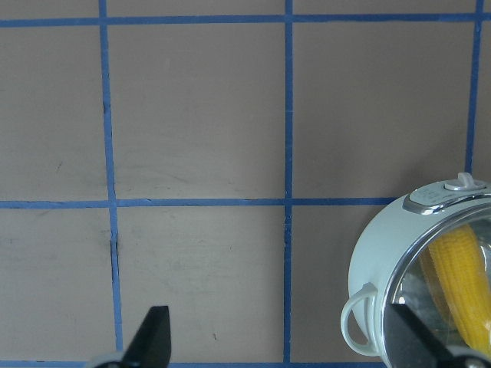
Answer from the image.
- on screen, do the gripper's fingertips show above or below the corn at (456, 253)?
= below
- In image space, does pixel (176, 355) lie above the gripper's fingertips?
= no
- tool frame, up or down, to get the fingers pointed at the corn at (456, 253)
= down
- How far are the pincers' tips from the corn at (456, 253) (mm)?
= 317
